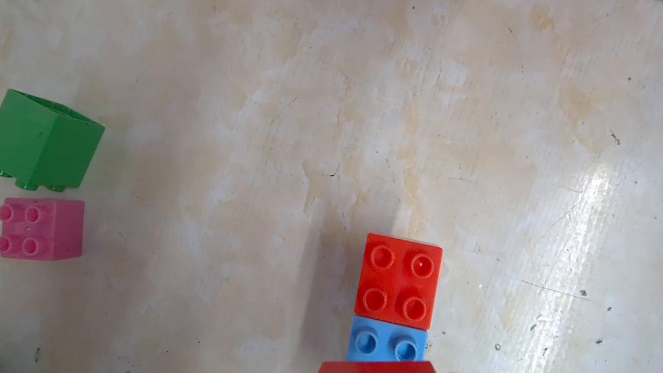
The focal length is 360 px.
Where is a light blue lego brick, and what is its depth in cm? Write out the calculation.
Location: (379, 340)
Opposite edges: (349, 337), (425, 351)
Apparent span = √((425 − 349)² + (351 − 337)²) = 77 px
Physical span ≈ 3.1 cm
Depth = focal length × physical span ÷ apparent span = 360 × 3.1 ÷ 77 = 14.5 cm
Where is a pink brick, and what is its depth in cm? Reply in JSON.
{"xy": [41, 235], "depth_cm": 20.1}
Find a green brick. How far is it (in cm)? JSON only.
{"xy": [41, 142], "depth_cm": 18.9}
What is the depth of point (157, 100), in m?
0.218
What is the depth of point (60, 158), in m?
0.200
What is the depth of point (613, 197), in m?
0.200
